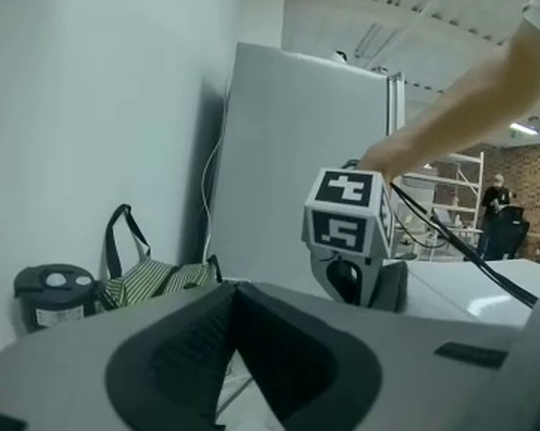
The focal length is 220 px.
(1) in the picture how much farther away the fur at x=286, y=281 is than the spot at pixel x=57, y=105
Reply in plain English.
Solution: I can't find the fur in this picture.
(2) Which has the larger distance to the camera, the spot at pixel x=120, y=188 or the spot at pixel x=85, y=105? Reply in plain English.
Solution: Between the spot at pixel x=85, y=105 and the spot at pixel x=120, y=188, the one that lies farther from the camera is the spot at pixel x=120, y=188.
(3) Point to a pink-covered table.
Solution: I don't see any pink-covered table in this image.
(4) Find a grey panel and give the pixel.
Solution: x=303, y=164
